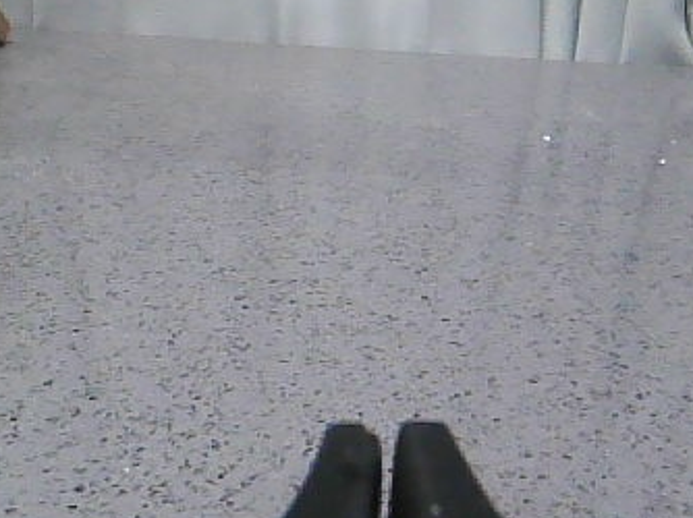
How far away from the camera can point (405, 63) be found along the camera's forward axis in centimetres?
72.5

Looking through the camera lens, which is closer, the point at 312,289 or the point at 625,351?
the point at 625,351

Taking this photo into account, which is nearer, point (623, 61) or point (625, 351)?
point (625, 351)

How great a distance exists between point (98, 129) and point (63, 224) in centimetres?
13.7

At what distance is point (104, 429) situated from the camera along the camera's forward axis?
0.969ft

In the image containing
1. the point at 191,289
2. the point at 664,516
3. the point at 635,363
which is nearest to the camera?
the point at 664,516

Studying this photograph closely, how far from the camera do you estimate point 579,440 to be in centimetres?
29.7

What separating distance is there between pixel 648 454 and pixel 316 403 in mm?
97

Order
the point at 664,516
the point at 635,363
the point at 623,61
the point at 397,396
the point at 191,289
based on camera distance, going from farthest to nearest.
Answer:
1. the point at 623,61
2. the point at 191,289
3. the point at 635,363
4. the point at 397,396
5. the point at 664,516

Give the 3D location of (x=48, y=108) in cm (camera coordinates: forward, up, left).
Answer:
(58.9, 8.6, 16.9)

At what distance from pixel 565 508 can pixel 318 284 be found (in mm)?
148

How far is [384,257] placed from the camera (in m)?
0.41

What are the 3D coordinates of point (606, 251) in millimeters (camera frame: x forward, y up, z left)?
(425, 3, -109)

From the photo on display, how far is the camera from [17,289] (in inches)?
14.79

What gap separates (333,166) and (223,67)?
0.21 meters

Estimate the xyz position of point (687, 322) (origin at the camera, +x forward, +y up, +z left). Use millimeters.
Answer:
(367, -23, -123)

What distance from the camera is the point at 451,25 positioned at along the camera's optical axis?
75.8cm

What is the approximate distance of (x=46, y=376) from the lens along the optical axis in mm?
321

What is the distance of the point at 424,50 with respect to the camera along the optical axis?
30.18 inches

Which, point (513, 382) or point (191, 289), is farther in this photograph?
point (191, 289)

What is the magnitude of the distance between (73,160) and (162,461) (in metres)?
0.26

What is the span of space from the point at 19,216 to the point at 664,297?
26.6 cm

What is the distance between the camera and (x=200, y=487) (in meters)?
0.27
